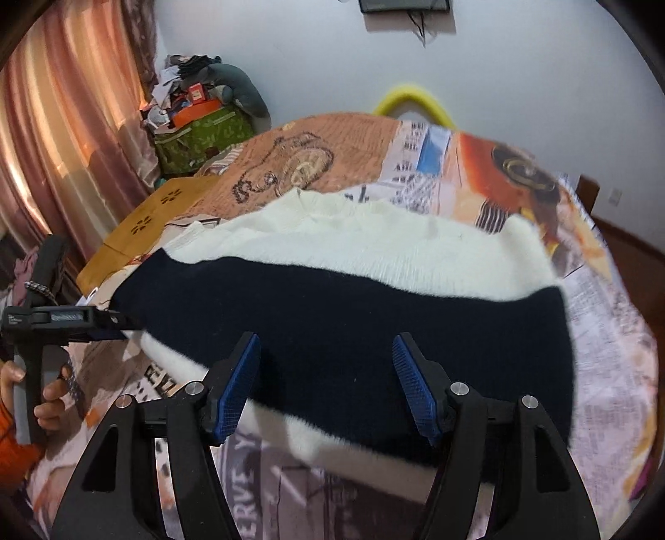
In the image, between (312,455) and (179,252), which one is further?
(179,252)

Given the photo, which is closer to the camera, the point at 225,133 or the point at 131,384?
the point at 131,384

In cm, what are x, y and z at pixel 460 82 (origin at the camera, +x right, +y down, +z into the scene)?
(61.1, -87.0, 78.8)

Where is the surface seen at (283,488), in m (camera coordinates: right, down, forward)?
(-0.026, 0.131, 0.117)

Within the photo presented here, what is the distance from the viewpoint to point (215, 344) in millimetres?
154

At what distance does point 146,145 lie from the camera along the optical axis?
50.37 inches

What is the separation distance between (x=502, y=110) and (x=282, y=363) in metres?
1.327

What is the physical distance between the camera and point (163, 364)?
174 millimetres

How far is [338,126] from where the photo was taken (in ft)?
1.742

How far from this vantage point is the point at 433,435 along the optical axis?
62mm

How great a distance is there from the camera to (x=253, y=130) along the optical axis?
57.41 inches

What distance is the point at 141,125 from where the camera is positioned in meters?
1.187

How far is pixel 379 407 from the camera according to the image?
0.105 meters

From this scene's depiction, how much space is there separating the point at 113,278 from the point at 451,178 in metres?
0.617

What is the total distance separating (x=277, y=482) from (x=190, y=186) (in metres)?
0.790

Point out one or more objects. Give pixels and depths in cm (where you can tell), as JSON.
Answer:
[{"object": "printed bedspread", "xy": [615, 332]}, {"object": "folded sweater", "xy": [353, 316], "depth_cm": 14.3}, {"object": "curtain", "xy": [62, 137]}]

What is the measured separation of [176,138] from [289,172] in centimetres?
120.8
